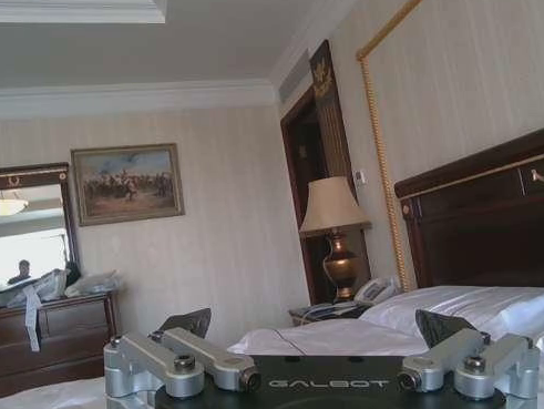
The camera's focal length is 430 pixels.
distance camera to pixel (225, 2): 273.0 centimeters.
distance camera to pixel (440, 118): 190.9 centimeters.
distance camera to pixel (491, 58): 159.5 centimeters.
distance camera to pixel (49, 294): 289.5 centimeters.
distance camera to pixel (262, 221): 381.9 centimeters.
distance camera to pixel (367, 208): 265.6 centimeters.
